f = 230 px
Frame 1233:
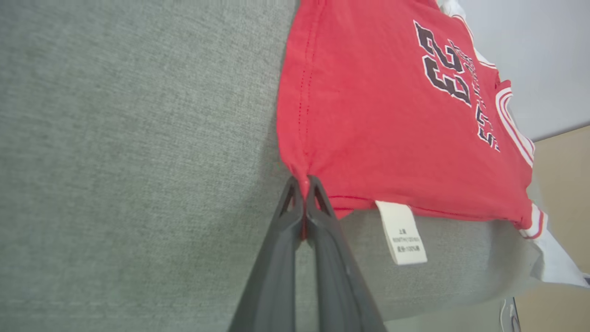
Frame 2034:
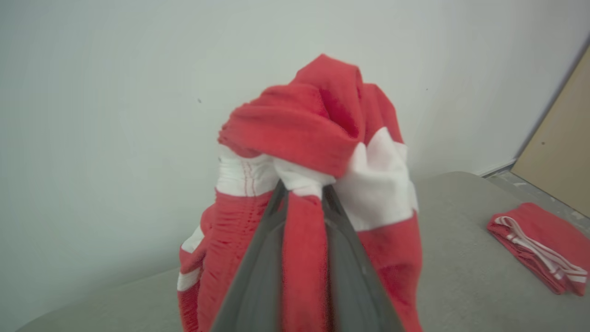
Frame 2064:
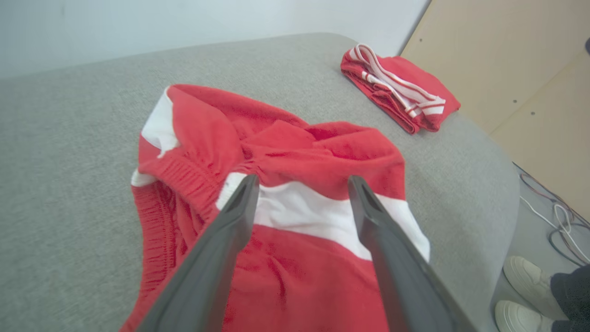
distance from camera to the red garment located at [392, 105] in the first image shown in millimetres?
about 172 millimeters
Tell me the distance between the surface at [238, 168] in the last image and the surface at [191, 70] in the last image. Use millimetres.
about 211 millimeters
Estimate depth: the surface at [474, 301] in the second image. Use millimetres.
about 333 millimeters
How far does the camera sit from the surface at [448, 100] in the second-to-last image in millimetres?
about 667 millimeters
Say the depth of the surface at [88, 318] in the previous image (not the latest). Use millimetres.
about 334 millimeters
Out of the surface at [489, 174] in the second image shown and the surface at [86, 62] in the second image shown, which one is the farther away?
the surface at [489, 174] in the second image shown
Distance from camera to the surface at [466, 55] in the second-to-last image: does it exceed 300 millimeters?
yes
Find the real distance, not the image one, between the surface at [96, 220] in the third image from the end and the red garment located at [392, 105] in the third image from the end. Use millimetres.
about 189 millimeters
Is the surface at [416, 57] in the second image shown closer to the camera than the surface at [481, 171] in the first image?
no
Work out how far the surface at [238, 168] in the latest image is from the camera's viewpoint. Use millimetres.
about 127 millimeters
